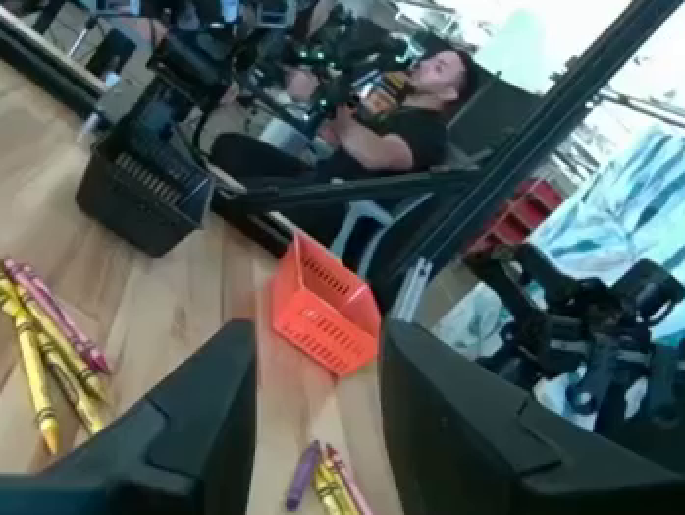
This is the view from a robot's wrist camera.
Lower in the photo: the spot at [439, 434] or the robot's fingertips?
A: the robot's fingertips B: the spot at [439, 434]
B
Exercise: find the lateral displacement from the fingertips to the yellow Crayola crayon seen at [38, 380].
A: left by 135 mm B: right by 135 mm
A
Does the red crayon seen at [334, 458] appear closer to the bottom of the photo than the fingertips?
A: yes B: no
A
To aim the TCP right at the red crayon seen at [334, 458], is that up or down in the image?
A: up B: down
B
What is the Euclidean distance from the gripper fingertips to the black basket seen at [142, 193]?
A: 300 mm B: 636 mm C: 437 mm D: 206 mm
C
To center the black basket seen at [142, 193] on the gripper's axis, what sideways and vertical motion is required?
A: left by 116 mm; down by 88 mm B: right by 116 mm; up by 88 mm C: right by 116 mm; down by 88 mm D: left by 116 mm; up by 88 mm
A
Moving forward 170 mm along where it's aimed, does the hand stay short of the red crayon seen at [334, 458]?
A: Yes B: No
A
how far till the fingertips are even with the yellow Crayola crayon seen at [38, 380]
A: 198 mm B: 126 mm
A
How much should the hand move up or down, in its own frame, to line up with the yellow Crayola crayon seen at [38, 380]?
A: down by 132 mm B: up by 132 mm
A
